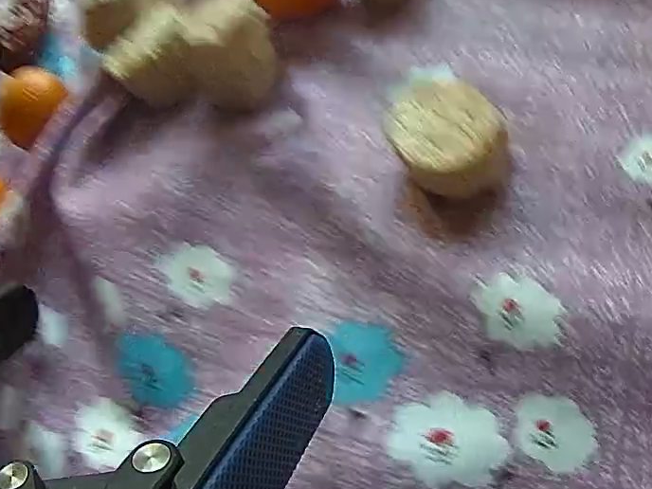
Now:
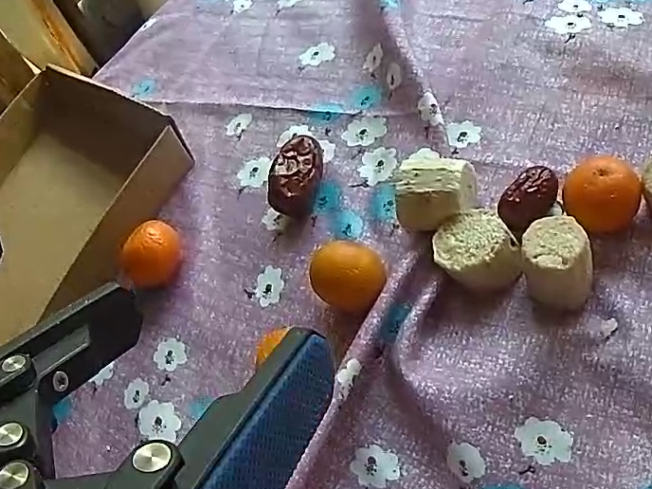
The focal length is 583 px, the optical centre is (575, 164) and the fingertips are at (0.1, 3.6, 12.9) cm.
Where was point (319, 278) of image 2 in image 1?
[4, 116]
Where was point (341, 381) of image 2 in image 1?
[3, 221]
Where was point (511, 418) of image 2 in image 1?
[153, 242]
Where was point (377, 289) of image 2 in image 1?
[49, 113]
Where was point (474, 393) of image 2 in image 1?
[114, 213]
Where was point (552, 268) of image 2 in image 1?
[204, 44]
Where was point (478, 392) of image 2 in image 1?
[118, 211]
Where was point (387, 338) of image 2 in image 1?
[53, 168]
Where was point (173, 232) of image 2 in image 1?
out of view
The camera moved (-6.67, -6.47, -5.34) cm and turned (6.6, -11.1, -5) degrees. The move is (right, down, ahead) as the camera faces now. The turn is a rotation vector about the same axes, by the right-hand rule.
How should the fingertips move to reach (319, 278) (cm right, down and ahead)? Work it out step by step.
In image 1: (4, 116)
Lens distortion: too large to triangulate
Depth ≈ 22.2 cm
Right of the camera ≈ -10.6 cm
Down from the camera ≈ 4.7 cm
From the fingertips = (right, down, depth) - fingertips = (-10.6, 4.7, 22.2) - (0.1, 3.6, 12.9) = (-10.7, 1.1, 9.3) cm
Is that point where the fingertips would close? no
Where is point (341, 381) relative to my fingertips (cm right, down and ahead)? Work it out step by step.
In image 1: (3, 221)
Lens distortion: too large to triangulate
Depth ≈ 19.5 cm
Right of the camera ≈ -8.7 cm
Down from the camera ≈ 8.1 cm
From the fingertips = (right, down, depth) - fingertips = (-8.7, 8.1, 19.5) - (0.1, 3.6, 12.9) = (-8.8, 4.5, 6.6) cm
Is that point where the fingertips would close? no
